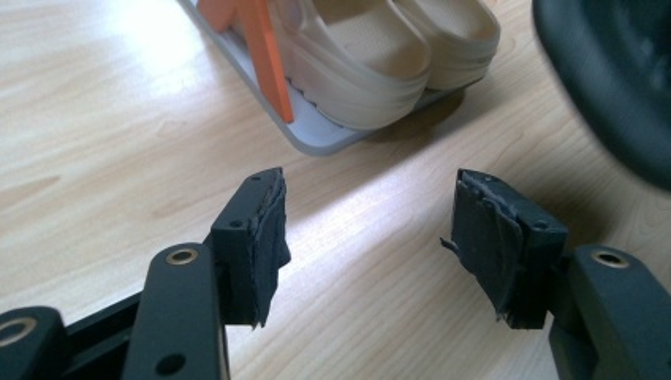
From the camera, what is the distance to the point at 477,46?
273 millimetres

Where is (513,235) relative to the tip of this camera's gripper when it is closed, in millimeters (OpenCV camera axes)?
(29, 8, -37)

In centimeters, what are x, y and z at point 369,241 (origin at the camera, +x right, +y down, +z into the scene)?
(2.3, 3.5, 23.6)

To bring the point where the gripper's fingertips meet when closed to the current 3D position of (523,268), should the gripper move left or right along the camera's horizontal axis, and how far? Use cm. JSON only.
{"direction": "right", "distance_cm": 3.0}

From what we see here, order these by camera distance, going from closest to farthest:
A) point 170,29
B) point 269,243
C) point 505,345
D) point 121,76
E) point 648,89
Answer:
1. point 269,243
2. point 648,89
3. point 505,345
4. point 121,76
5. point 170,29

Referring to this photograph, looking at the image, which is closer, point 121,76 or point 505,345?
point 505,345

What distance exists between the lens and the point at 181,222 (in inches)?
8.40

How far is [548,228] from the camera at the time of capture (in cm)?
7.0

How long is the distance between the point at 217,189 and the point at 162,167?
40 millimetres

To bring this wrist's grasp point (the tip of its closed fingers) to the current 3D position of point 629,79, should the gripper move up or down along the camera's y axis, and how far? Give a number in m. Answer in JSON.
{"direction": "up", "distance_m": 0.040}

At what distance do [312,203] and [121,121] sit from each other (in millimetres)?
146

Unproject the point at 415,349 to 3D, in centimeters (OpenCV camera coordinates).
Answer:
(4.8, 9.6, 20.7)

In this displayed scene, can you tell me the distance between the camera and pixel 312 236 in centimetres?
22.8

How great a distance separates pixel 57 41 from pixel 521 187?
38.9 cm

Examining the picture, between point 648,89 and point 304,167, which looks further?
point 304,167

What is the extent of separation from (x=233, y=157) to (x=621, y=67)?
21.4 cm

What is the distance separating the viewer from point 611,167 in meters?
0.334

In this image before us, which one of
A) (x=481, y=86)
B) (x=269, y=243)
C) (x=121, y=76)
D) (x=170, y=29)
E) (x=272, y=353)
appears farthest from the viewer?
(x=481, y=86)

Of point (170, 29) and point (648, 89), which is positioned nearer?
point (648, 89)

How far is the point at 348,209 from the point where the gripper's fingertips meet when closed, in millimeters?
133

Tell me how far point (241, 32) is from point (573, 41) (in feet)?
0.771

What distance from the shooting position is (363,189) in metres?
0.256

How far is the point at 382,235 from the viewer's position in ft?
0.789

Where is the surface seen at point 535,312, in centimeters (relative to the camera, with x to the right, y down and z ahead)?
(4.5, 2.8, 7.7)

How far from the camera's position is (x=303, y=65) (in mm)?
253

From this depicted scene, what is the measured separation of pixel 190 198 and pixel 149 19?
18.0 centimetres

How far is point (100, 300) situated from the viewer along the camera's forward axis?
0.183 meters
